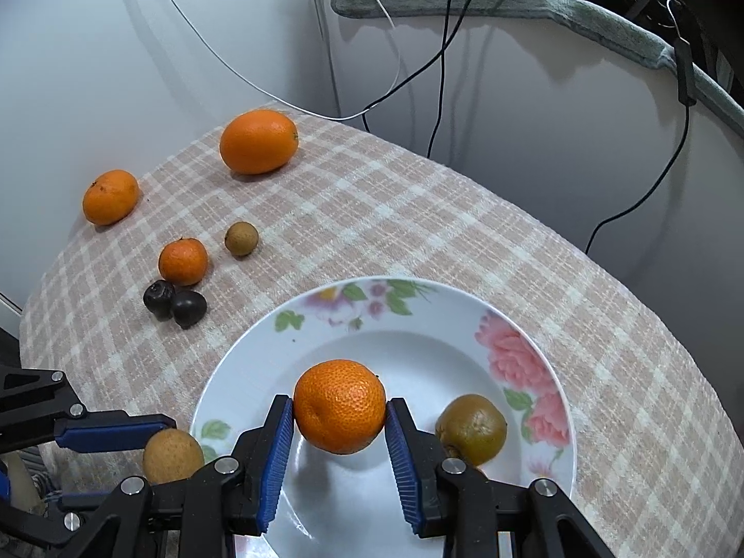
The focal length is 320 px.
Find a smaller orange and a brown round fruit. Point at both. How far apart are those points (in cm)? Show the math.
Smaller orange: pixel (110, 197), depth ≈ 26.4 cm
Brown round fruit: pixel (241, 238), depth ≈ 21.4 cm
Gap across the image ≈ 19.7 cm
Depth gap = 26.4 − 21.4 = 5.0 cm
Straight-line distance = √(gap across the image² + depth gap²) = √(19.7² + 5.0²) = 20.3 cm
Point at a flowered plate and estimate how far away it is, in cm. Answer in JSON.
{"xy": [442, 314], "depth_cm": 15.5}
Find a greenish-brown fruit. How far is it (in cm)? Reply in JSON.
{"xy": [471, 429], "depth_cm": 11.9}
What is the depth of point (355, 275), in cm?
20.7
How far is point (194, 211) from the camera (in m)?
0.27
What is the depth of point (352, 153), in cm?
27.1
